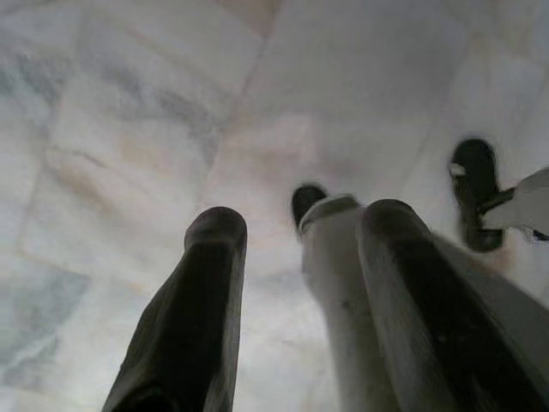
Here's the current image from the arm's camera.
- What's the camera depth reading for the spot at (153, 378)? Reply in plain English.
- The camera is 7.9 centimetres from the spot at (153, 378).
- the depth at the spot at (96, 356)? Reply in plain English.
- Roughly 63.0 centimetres from the viewpoint.
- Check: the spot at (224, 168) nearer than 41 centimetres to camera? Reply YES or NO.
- NO
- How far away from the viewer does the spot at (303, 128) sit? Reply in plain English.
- That's 57.9 centimetres.
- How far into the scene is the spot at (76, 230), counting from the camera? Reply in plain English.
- I'd estimate 60.1 centimetres.
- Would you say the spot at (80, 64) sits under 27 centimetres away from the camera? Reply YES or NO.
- NO
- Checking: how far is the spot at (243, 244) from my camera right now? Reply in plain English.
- Maybe 10.3 centimetres.
